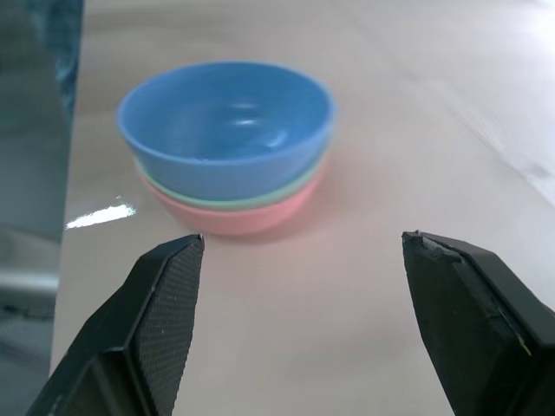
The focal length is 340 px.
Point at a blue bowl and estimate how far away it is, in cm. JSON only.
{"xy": [263, 139], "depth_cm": 28.6}
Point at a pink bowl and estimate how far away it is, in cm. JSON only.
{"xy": [251, 221], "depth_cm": 22.2}
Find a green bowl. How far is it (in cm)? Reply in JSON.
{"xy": [280, 194], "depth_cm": 21.5}
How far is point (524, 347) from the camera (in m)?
0.06
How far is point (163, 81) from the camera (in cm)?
25.3
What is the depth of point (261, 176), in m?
0.20
